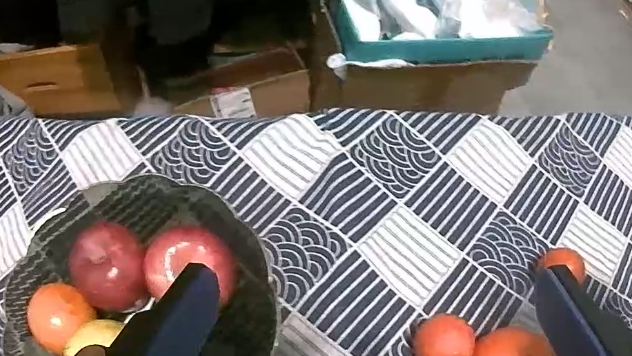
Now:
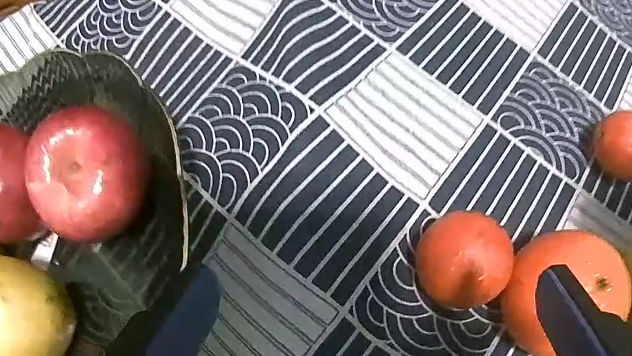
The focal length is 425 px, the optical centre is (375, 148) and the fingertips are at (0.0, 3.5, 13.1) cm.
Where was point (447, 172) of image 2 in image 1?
[435, 289]
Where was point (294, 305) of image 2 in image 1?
out of view
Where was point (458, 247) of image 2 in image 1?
[438, 336]
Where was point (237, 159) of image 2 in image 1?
[298, 273]
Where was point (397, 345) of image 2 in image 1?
out of view
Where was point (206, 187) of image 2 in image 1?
[275, 289]
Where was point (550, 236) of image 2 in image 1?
[502, 331]
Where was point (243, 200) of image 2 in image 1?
[303, 300]
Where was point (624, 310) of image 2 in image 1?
out of view
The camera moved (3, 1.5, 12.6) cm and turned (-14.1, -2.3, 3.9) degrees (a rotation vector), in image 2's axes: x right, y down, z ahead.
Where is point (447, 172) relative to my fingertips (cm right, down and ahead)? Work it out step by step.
Same point in image 1: (435, 289)
Lens distortion: small
With the camera's turn undone = (435, 289) rotated by (14.1, 2.3, -3.9) degrees = (455, 176)
Parallax in x = 455 - 447 = 8 px, too small to triangulate
Depth ≈ 23.6 cm
Right of the camera = (x - centre x) × depth / focal length = (447 - 375) × 23.6 / 425 = 4.0 cm
Down from the camera = (y - centre y) × depth / focal length = (172 - 148) × 23.6 / 425 = 1.3 cm
Offset = (right, down, depth) - fingertips = (4.0, 1.3, 23.6) - (0.0, 3.5, 13.1) = (4.0, -2.2, 10.5) cm
Between the fingers? no
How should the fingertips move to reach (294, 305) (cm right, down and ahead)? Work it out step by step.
Same point in image 1: out of view, so can't triangulate
Depth ≈ 18.1 cm
Right of the camera ≈ -3.7 cm
Down from the camera ≈ 7.1 cm
Offset = (right, down, depth) - fingertips = (-3.7, 7.1, 18.1) - (0.0, 3.5, 13.1) = (-3.7, 3.6, 5.0) cm
Between the fingers? no
